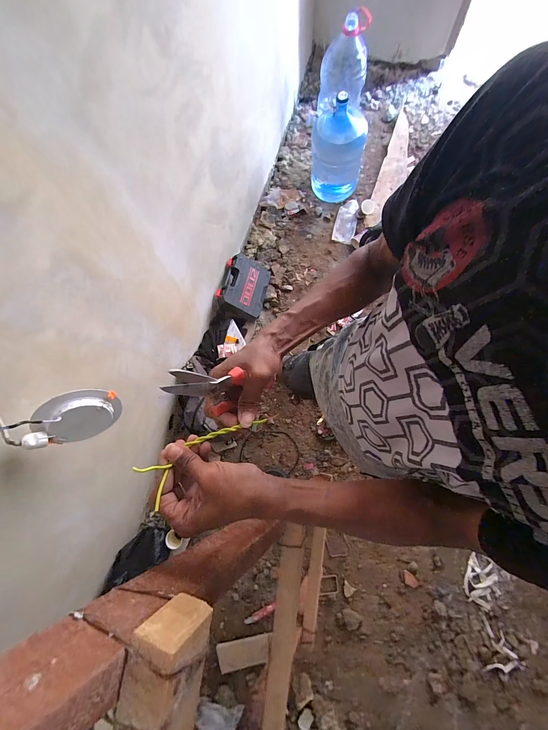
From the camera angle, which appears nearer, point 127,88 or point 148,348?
point 127,88

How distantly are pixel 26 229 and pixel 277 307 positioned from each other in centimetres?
110.3

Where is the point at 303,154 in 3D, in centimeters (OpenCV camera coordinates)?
(17.8, -125.8, 166.1)

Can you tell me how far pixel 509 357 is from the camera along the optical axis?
0.188 metres

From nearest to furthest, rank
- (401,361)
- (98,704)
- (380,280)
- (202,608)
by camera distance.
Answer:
(98,704)
(202,608)
(401,361)
(380,280)

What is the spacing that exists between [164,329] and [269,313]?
624mm

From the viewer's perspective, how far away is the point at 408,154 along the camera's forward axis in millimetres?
1582

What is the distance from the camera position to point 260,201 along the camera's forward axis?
1566 mm

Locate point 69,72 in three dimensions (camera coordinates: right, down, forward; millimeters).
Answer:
(-355, -509, 485)

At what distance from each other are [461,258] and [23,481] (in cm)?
92.7

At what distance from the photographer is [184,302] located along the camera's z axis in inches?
44.16

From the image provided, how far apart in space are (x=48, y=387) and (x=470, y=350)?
761 millimetres

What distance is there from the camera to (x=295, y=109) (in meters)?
1.698

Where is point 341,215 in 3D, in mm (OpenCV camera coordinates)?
(377, -839, 1568)

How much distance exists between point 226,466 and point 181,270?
36.64 inches

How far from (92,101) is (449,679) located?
2.109 m

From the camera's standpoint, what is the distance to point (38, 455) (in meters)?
0.678

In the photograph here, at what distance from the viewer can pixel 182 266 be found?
103.5cm

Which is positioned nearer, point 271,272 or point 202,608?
point 202,608

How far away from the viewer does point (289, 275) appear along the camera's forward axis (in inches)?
60.26

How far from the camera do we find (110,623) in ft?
0.670

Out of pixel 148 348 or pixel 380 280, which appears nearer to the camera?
pixel 380 280

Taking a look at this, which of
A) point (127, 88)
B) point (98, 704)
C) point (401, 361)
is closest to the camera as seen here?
point (98, 704)
